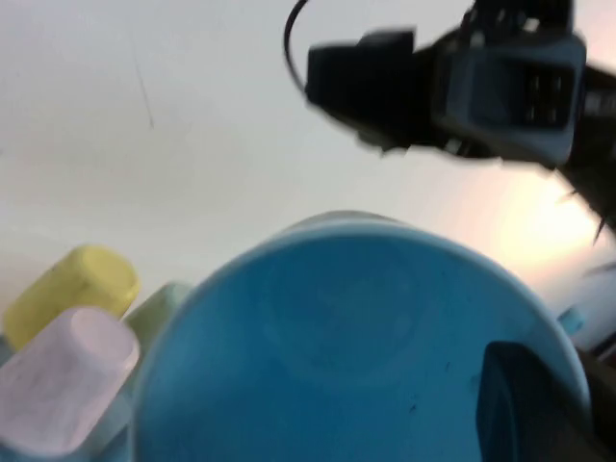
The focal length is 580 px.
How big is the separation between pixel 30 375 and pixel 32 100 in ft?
0.925

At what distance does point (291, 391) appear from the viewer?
16.0 centimetres

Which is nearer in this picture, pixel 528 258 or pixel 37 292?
pixel 37 292

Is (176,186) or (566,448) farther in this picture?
(176,186)

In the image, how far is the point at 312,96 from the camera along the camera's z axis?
216 millimetres

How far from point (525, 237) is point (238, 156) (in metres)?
0.620

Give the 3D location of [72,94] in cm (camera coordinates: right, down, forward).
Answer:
(-21.7, -13.5, 54.8)

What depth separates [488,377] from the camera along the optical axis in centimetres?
10.8

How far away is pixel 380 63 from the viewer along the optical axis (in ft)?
0.769

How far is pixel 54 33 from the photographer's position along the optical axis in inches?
19.71

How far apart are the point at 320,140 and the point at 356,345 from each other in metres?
0.579

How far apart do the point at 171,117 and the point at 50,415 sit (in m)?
0.343

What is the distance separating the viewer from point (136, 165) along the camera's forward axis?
2.080 ft

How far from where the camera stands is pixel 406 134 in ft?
0.846

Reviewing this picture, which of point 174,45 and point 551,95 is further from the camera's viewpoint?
point 174,45

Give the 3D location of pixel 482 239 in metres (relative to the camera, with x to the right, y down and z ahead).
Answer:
(0.310, 0.001, 1.015)

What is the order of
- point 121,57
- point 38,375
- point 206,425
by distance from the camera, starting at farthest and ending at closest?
1. point 121,57
2. point 38,375
3. point 206,425

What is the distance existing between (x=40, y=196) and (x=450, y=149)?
484 millimetres

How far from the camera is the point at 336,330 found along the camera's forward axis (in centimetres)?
16.3

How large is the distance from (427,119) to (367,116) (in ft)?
0.132

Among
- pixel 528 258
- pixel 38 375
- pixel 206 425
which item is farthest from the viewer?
pixel 528 258

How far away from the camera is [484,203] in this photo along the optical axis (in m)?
0.950

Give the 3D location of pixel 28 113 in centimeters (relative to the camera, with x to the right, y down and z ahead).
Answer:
(-25.4, -11.6, 54.1)
